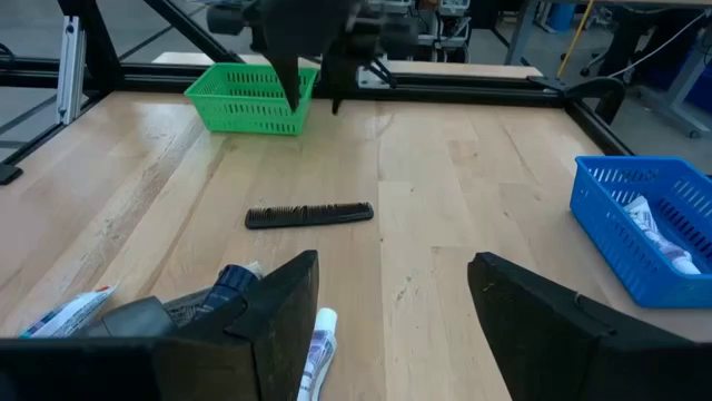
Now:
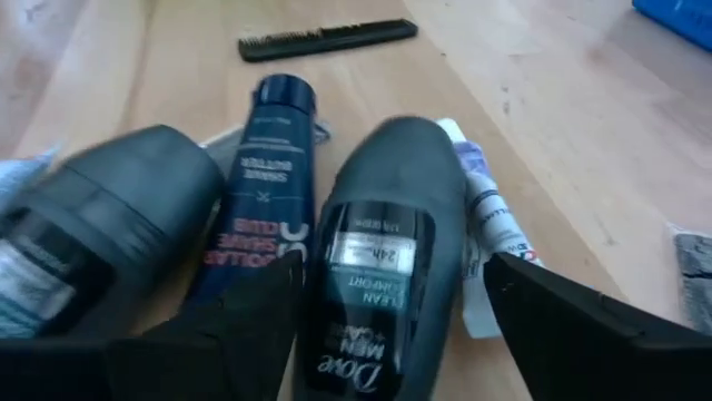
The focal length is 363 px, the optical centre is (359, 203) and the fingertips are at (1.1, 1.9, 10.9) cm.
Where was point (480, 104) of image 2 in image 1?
[381, 289]
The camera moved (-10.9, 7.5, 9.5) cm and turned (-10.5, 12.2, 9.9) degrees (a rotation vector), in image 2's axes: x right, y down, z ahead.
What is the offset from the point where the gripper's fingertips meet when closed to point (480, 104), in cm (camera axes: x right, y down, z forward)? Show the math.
Match in image 1: (381, 289)
Lens distortion: small
With the camera's turn undone = (381, 289) rotated by (10.5, -12.2, -9.9) degrees = (312, 223)
Shift in x = 312 - 480 = -168 px
Pixels from centre = 312 - 359 = -47 px
Depth = (focal length · move right - pixels from centre · move ahead) / shift = (363 · (-10.9) - (-47) · 9.5) / (-168) = (-3956.7 - (-446.5)) / (-168) = -3510.2 / (-168) = 20.9 cm
Right of the camera = (x - centre x) · depth / focal length = (480 - 359) · 20.9 / 363 = 7.0 cm
Down from the camera = (y - centre y) · depth / focal length = (104 - 203) · 20.9 / 363 = -5.7 cm
From the fingertips = (right, down, depth) - fingertips = (7.0, -5.7, 20.9) - (1.1, 1.9, 10.9) = (5.9, -7.6, 10.0) cm
Between the fingers? no
